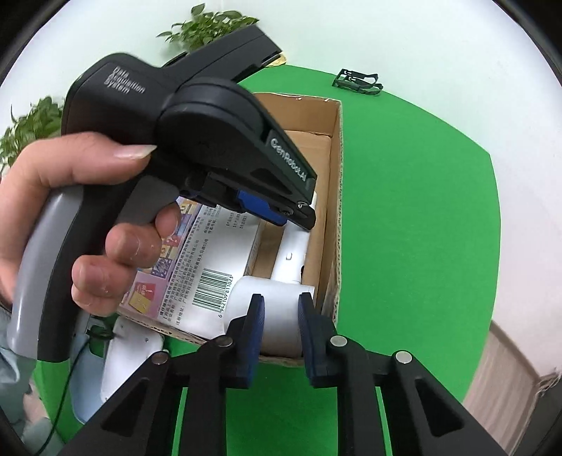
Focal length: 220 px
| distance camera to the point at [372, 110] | 42.4 centimeters |
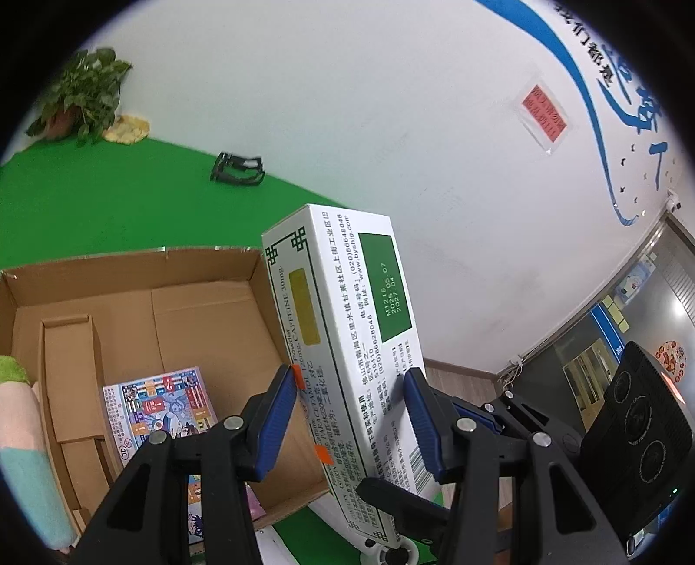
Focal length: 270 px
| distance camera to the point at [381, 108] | 61.5 centimeters |
